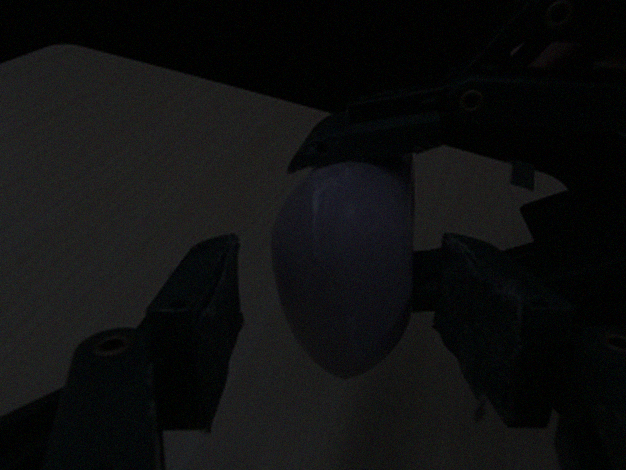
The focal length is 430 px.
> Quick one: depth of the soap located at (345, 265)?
Roughly 7.3 centimeters.
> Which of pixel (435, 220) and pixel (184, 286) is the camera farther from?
Pixel (435, 220).
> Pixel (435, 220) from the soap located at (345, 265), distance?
Roughly 29.3 centimeters.
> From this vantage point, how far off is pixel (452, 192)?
Roughly 38.3 centimeters.
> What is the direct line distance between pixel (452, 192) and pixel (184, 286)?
Roughly 33.2 centimeters.
